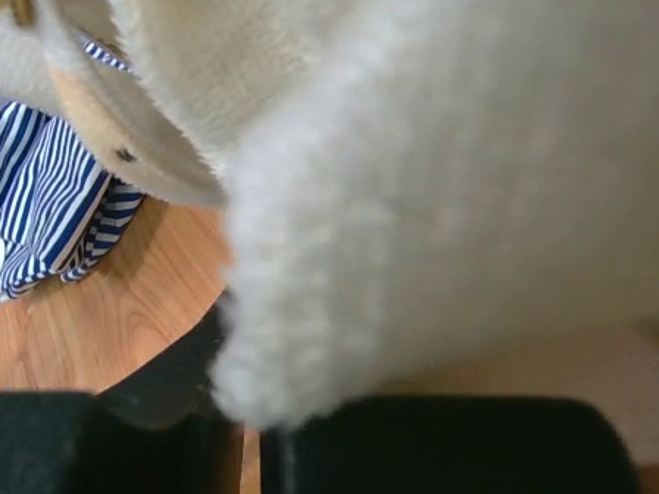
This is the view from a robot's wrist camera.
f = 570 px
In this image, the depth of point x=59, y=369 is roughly 309 millimetres.
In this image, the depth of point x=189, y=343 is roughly 98 millimetres.
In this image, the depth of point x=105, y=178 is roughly 287 millimetres.
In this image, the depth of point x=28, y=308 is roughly 378 millimetres.
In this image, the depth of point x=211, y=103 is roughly 66 millimetres.
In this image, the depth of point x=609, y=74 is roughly 53 millimetres.
